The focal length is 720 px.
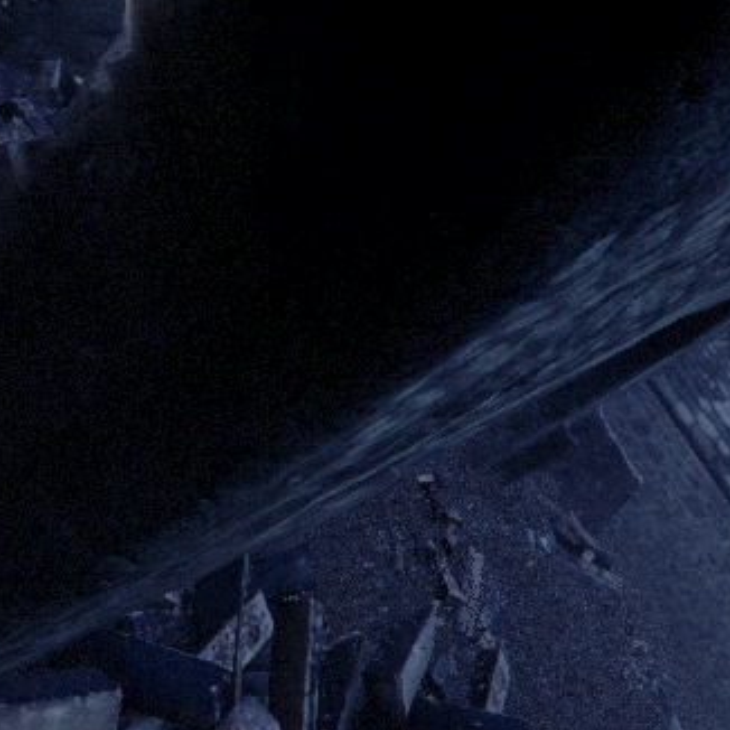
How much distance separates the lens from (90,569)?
1471 mm

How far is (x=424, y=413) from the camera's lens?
5.90 ft

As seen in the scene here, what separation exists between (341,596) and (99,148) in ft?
12.0

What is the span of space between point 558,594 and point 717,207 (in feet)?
28.8

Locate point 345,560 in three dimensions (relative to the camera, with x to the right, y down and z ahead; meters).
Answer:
(-0.12, 1.19, 4.73)

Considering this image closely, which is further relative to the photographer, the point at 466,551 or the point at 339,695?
the point at 466,551

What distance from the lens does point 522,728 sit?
187 inches

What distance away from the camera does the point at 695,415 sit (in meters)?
14.6

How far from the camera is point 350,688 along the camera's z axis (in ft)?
13.6

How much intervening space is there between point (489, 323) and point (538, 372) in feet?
5.48

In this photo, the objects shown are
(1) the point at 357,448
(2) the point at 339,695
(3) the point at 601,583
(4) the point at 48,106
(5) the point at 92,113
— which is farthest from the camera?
(3) the point at 601,583

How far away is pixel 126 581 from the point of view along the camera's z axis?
5.24ft

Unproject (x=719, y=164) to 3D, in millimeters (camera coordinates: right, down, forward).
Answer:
(485, -279, 955)

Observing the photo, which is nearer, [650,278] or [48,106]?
[650,278]

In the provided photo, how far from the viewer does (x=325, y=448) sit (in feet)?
4.65

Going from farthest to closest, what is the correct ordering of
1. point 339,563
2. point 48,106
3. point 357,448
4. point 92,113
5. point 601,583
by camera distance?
point 601,583 > point 48,106 > point 339,563 > point 357,448 > point 92,113

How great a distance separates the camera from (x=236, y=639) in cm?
324

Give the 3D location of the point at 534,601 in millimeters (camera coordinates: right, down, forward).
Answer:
(1828, 2480, 8231)

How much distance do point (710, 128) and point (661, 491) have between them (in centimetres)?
1534

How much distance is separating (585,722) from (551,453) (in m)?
2.88

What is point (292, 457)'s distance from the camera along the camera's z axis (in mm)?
1315

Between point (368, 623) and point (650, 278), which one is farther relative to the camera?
point (368, 623)

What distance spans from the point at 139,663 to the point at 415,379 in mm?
1974
